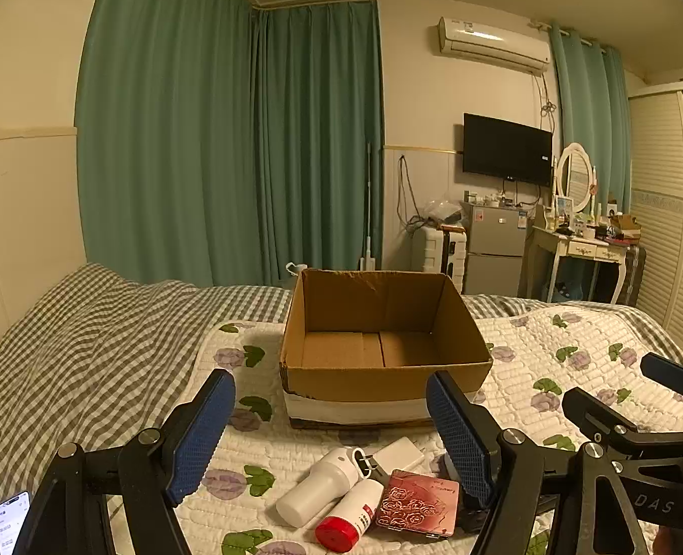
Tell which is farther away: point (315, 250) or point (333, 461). Point (315, 250)
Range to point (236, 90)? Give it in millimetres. 1681 mm
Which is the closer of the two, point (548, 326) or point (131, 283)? Point (548, 326)
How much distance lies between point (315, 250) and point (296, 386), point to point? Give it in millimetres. 2101 mm
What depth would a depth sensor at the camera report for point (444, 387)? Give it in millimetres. 100 mm
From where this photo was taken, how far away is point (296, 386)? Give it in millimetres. 281 mm
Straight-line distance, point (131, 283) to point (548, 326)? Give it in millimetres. 1008 mm
